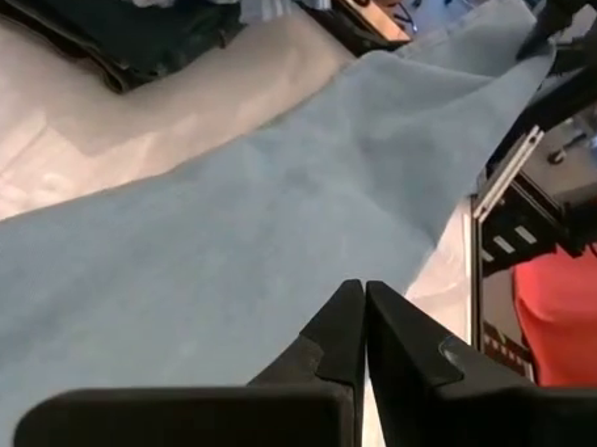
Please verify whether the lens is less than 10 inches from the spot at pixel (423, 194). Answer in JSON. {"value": false}
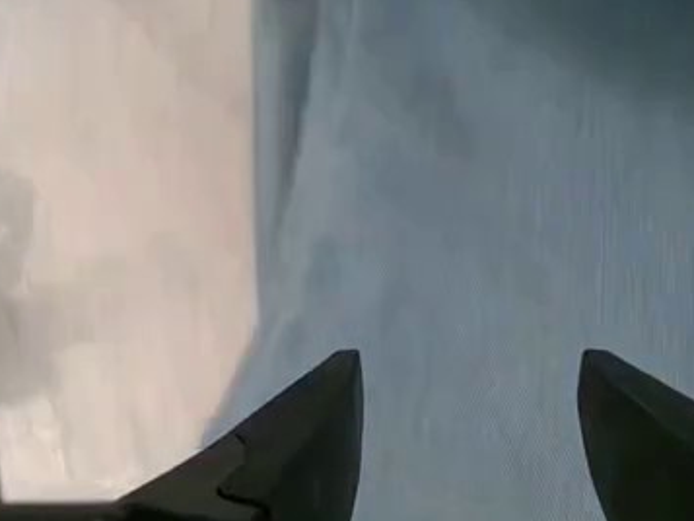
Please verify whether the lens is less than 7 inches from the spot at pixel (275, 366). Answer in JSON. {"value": false}
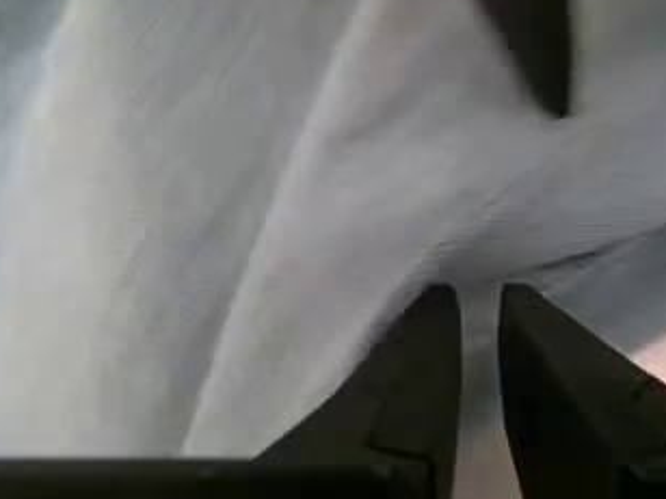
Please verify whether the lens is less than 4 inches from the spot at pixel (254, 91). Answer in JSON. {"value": false}
